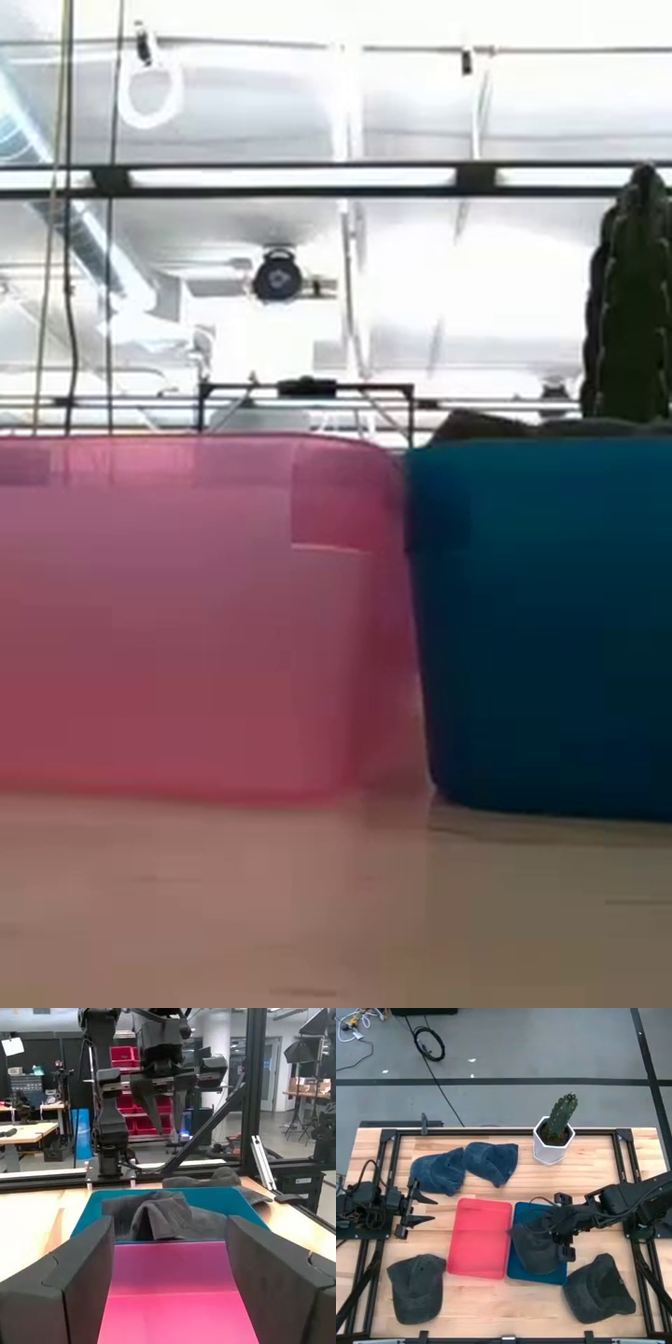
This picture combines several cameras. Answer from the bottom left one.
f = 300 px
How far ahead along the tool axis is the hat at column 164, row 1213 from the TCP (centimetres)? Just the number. 24.7
